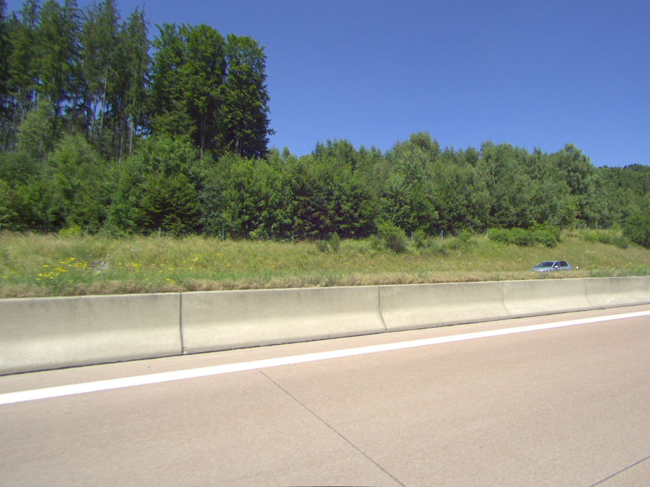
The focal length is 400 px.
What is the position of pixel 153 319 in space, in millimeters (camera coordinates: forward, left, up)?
(5565, 2363, -1007)

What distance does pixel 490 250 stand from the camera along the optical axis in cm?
4595

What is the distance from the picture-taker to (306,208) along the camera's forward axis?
41358 mm

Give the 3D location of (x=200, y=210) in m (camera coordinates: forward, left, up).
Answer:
(39.33, 12.11, 3.13)

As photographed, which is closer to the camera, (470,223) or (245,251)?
(245,251)

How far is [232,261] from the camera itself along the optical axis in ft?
95.7

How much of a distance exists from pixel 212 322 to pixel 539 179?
77728mm

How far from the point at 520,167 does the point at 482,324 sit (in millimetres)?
75307

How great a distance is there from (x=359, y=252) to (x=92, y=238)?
69.2 feet

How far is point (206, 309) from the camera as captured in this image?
5926mm

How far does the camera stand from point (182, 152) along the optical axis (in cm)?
3946

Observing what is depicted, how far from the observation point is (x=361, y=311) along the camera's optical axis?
7.24 meters

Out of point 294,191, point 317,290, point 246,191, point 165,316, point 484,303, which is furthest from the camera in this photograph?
point 294,191

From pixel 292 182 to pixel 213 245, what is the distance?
502 inches

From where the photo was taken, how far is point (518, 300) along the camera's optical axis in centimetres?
943

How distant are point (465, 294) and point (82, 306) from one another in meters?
7.05

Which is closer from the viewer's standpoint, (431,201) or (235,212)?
(235,212)

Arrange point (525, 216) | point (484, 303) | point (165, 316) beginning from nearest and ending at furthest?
point (165, 316) → point (484, 303) → point (525, 216)

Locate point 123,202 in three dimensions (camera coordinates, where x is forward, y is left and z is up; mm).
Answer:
(34735, 17230, 3381)

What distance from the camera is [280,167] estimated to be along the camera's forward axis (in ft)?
143

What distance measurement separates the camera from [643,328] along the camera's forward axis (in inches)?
307

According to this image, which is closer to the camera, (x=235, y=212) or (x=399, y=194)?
(x=235, y=212)

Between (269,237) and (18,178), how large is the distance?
67.7ft
